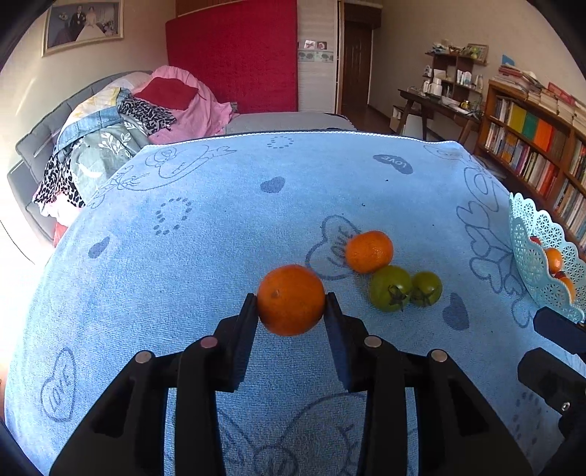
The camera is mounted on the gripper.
What's the distance from my viewpoint to point 351,106?
(A) 29.01 m
(B) 15.24 m
(C) 4.20 m
(D) 8.01 m
-> (C) 4.20 m
What's the distance from my viewpoint to point 221,123?
(A) 0.36 m
(B) 0.77 m
(C) 0.17 m
(D) 1.65 m
-> (D) 1.65 m
What's the distance from my viewpoint to point 441,225?
(A) 0.07 m
(B) 0.12 m
(C) 0.23 m
-> (C) 0.23 m
What's the distance from my viewpoint to point 326,168?
(A) 0.32 m
(B) 0.60 m
-> (A) 0.32 m
What's the distance from my viewpoint to point 149,197?
(A) 0.37 m
(B) 0.27 m
-> (B) 0.27 m
What's the distance from my viewpoint to point 386,183?
(A) 0.29 m
(B) 0.14 m
(C) 1.15 m
(D) 0.58 m
-> (A) 0.29 m
How far does the camera sit from point 269,101?
(A) 0.72 m
(B) 2.52 m
(C) 1.34 m
(D) 0.38 m
-> (B) 2.52 m
Measure the straight-line distance from point 326,168 to point 351,106.
(A) 2.81 m
(B) 1.57 m
(C) 5.02 m
-> (C) 5.02 m
